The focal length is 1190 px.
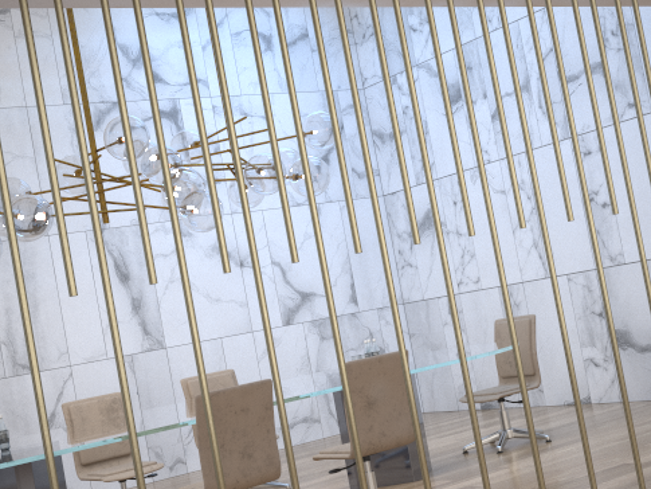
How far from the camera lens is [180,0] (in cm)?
355

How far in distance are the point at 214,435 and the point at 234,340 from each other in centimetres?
888

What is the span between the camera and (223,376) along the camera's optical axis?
382 inches

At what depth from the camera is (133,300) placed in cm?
1172

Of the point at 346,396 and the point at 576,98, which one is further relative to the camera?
the point at 576,98

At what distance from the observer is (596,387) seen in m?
11.2

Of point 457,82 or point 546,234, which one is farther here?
point 457,82

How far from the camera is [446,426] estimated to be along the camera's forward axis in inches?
458

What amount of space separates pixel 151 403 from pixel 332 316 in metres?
8.27

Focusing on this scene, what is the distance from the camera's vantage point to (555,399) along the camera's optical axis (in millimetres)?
11662

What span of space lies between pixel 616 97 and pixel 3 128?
5.67 meters

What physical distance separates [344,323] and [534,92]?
3.36 m

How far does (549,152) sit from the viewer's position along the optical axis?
37.2 ft

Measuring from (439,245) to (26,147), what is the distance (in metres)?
8.12

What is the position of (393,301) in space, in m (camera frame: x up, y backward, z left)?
(-0.18, -3.82, -0.22)

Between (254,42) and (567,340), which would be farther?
(567,340)

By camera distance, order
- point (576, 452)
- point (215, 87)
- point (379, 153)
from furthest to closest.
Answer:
point (379, 153) > point (215, 87) > point (576, 452)

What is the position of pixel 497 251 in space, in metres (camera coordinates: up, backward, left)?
(-0.03, -4.09, -0.59)

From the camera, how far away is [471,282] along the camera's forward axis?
492 inches

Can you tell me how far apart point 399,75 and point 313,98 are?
99 cm

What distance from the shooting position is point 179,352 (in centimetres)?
1190

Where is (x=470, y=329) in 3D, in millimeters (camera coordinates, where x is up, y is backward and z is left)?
(-905, -12593, -1539)

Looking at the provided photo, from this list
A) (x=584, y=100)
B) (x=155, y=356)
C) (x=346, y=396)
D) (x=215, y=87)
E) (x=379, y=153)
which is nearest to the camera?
(x=346, y=396)
